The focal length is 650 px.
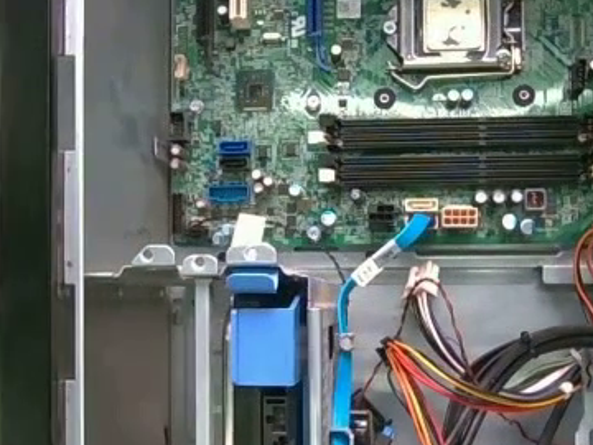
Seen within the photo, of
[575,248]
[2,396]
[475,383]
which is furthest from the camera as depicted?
[575,248]

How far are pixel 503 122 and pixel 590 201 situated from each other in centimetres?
6.4

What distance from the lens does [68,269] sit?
22.4cm

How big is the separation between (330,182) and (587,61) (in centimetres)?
15.0

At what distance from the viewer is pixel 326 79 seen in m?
0.377

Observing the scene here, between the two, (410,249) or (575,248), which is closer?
(575,248)

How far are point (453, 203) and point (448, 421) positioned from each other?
119mm

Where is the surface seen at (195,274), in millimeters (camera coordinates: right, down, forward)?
(-35, 18, 227)

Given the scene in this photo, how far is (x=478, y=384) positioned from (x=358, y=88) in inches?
6.92

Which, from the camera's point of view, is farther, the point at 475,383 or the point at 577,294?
the point at 577,294

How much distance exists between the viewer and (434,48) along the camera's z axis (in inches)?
14.30

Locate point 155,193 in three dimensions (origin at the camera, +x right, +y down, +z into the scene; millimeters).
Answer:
(-77, -15, 367)

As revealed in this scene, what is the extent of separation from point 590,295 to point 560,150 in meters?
0.080

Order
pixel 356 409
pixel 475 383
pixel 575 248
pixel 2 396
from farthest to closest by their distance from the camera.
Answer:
1. pixel 356 409
2. pixel 575 248
3. pixel 475 383
4. pixel 2 396

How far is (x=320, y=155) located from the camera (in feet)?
1.142

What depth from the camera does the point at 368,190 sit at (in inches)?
14.38

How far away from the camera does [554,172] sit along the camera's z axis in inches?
13.61

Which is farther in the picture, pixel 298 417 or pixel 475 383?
pixel 475 383

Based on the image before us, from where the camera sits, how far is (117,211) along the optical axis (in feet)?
1.054

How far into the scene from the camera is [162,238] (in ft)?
1.220

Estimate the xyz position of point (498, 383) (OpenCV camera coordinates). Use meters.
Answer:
(0.099, 0.078, 0.307)

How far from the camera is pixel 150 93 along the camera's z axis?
1.202 feet

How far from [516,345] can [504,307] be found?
0.179ft
